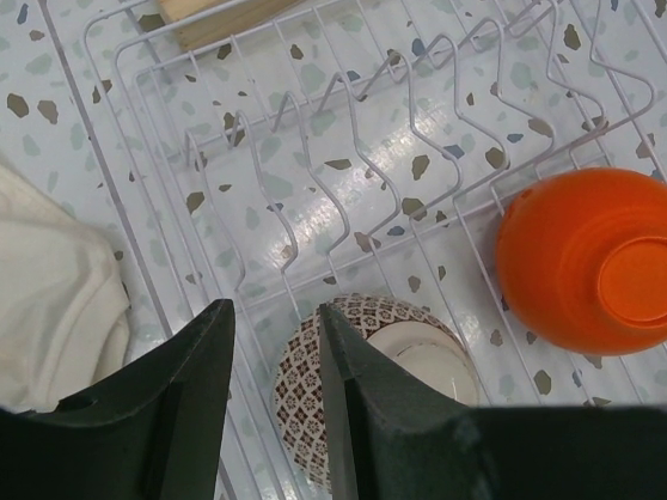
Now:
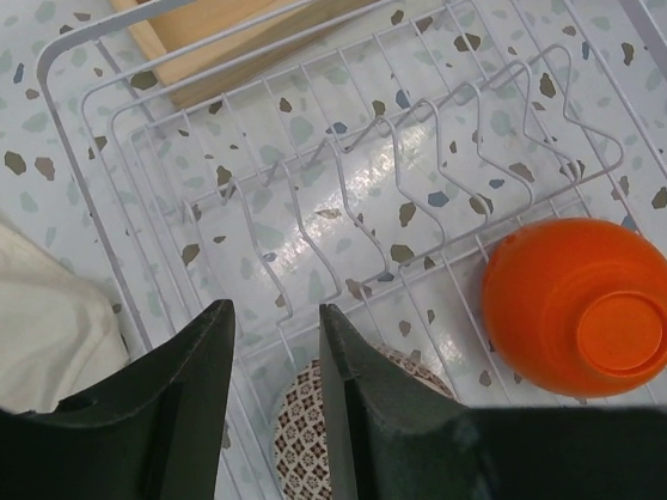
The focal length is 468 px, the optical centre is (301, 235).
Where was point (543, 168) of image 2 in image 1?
[565, 121]
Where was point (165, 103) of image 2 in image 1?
[172, 47]
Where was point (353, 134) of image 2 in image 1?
[366, 80]
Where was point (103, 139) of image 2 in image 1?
[108, 82]
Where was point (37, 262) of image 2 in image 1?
[39, 206]
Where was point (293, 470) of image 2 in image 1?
[294, 415]
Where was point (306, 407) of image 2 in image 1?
[309, 351]
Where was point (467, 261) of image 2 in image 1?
[482, 216]
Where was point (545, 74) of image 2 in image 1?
[570, 26]
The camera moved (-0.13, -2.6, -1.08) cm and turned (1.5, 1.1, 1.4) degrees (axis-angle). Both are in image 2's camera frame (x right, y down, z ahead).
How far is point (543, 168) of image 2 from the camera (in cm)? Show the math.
In image 1: (565, 121)
Lens distortion: small
Corrected for the turn = (565, 121) rotated by (-1.5, -1.1, -1.4) degrees = (549, 129)
Shift in y = 129 - 168 = -39 px
Pixels from centre = 129 - 235 = -106 px
Depth = (focal length × move down - pixels from centre × move ahead) / shift = (468 × (-2.6) - (-106) × (-1.08)) / (-39) = (-1216.8 - 114.48) / (-39) = -1331.28 / (-39) = 34.1 cm
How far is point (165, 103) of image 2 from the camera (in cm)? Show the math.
In image 1: (172, 47)
Lens distortion: small
Corrected for the turn = (172, 47) rotated by (-1.5, -1.1, -1.4) degrees = (159, 63)
Shift in y = 63 - 103 = -40 px
Pixels from centre = 63 - 235 = -172 px
Depth = (focal length × move down - pixels from centre × move ahead) / shift = (468 × (-2.6) - (-172) × (-1.08)) / (-40) = (-1216.8 - 185.76) / (-40) = -1402.56 / (-40) = 35.1 cm
